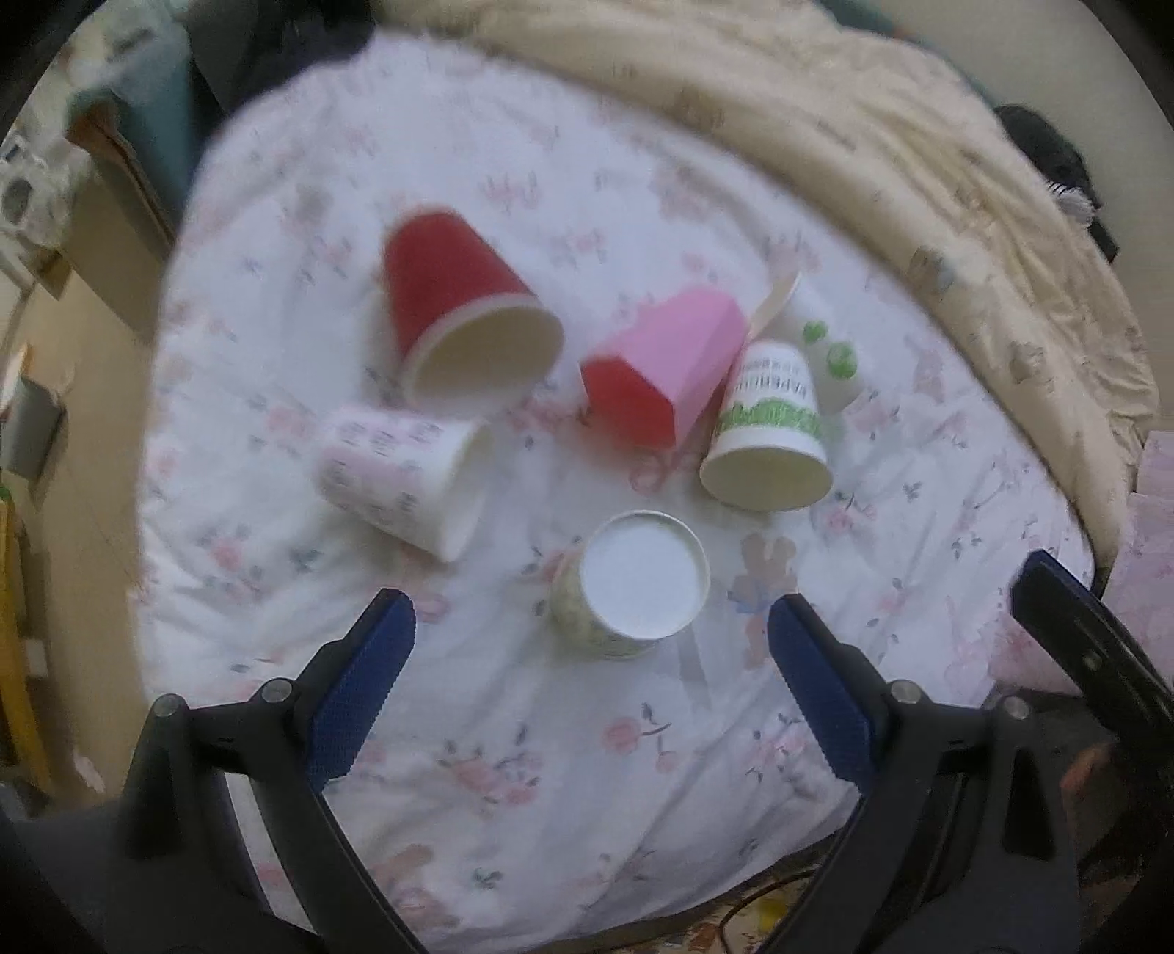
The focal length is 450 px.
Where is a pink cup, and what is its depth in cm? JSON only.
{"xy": [668, 368], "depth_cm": 21.9}
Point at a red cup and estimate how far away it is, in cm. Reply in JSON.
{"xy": [463, 323], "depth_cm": 18.3}
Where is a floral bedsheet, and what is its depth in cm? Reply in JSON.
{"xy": [514, 771], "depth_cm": 19.0}
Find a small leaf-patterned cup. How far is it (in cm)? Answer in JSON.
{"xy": [632, 588], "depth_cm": 17.5}
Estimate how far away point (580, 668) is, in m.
0.22
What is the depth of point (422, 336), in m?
0.19
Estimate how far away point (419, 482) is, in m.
0.17
